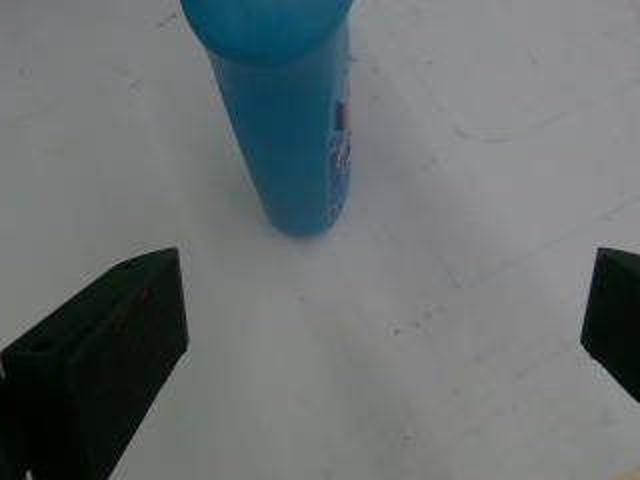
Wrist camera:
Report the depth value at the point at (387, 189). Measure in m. 0.273 m
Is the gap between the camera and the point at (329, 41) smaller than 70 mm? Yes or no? No
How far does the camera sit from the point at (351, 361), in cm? 24.3 cm
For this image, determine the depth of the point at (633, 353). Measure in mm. 80 mm
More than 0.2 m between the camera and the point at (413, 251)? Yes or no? Yes
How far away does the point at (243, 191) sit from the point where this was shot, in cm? 27.6 cm
